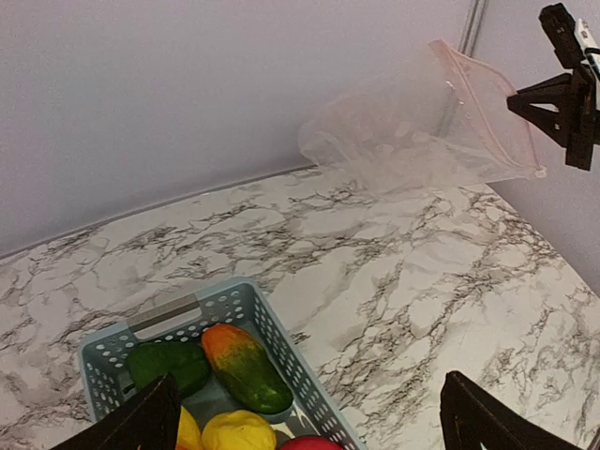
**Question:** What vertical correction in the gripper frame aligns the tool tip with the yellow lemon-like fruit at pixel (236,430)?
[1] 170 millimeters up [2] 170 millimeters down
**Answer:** [2] 170 millimeters down

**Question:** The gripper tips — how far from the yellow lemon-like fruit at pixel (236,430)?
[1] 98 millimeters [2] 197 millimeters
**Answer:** [2] 197 millimeters

